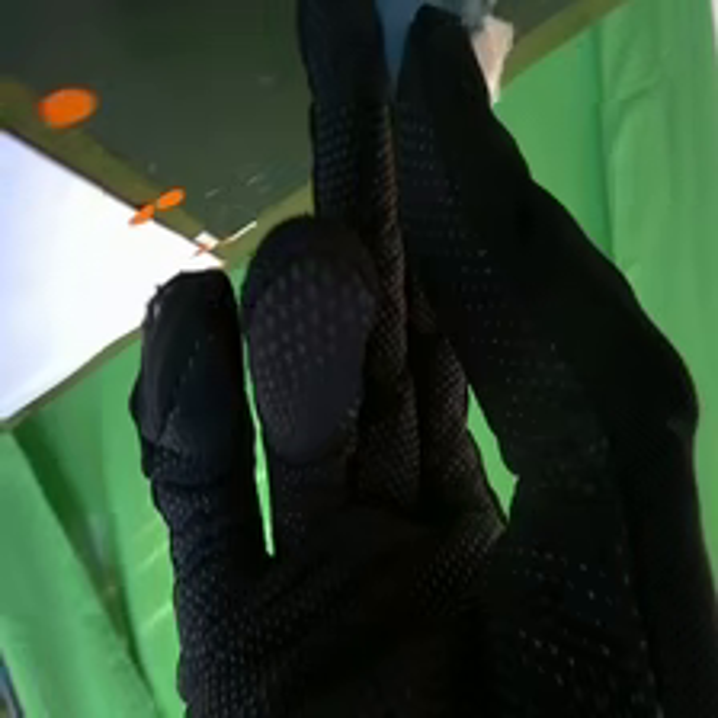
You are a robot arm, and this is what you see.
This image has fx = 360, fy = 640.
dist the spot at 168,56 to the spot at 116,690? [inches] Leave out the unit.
34.3

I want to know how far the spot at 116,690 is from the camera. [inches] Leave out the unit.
29.1

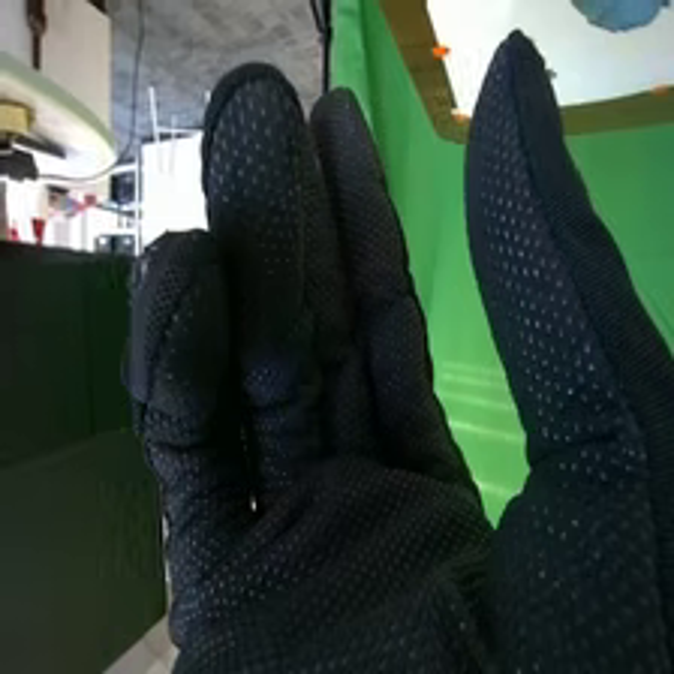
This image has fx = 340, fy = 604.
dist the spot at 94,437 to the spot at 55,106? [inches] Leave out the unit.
9.5

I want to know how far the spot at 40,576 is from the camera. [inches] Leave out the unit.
16.3

